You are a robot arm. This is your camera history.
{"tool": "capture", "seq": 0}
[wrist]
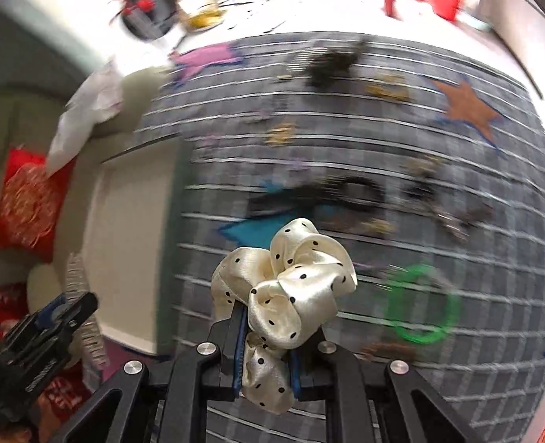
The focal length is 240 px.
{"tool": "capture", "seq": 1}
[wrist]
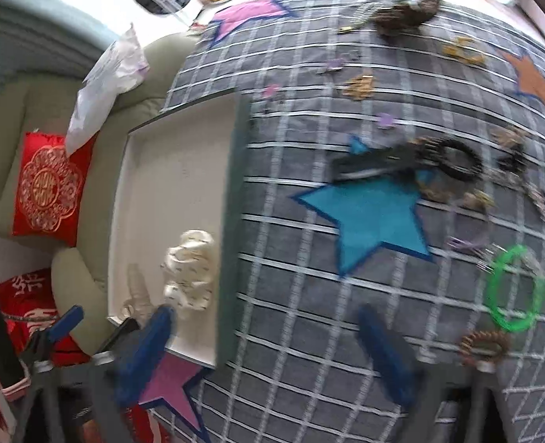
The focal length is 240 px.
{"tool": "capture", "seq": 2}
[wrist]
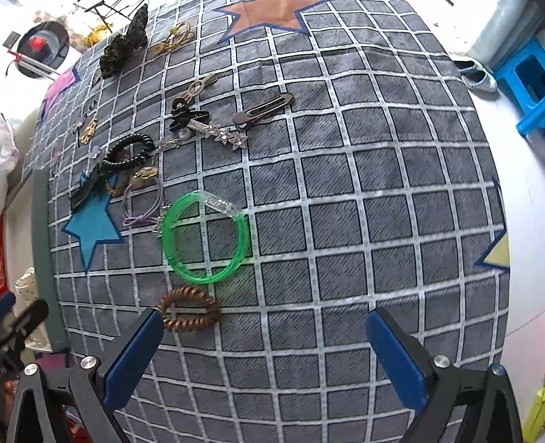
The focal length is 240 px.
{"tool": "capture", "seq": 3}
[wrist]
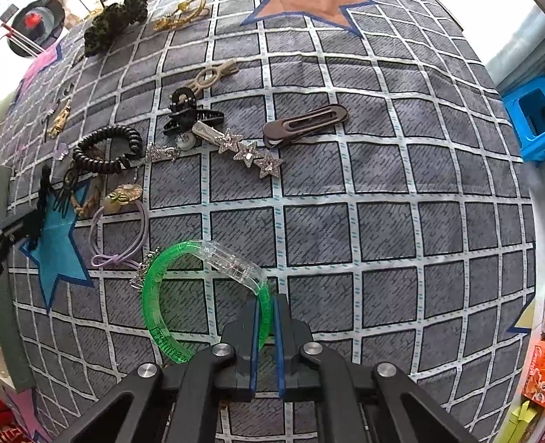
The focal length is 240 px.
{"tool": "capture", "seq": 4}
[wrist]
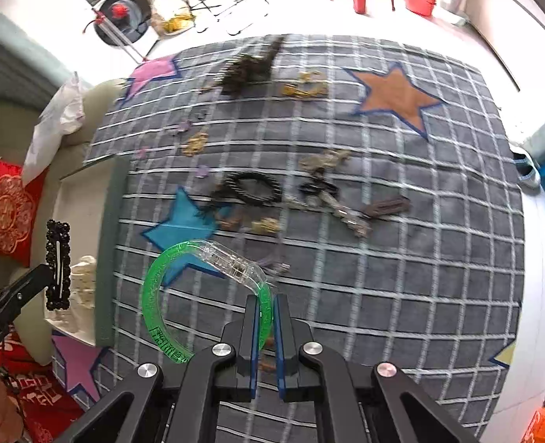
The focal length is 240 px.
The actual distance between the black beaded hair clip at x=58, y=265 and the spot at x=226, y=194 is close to 19.9 cm.
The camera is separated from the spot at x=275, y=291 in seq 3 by 13.1 cm.
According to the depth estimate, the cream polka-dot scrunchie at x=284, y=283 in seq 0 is 8.3 cm from the camera.
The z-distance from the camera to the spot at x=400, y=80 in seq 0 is 27.3 cm.
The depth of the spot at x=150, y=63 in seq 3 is 16.4 cm.
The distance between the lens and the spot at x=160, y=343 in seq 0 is 23.5 cm.
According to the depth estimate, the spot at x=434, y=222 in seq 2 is 16.4 cm from the camera.
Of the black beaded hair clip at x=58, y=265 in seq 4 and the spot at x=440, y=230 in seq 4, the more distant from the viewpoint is the spot at x=440, y=230 in seq 4.
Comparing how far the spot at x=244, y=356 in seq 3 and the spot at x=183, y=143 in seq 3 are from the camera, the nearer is the spot at x=244, y=356 in seq 3.
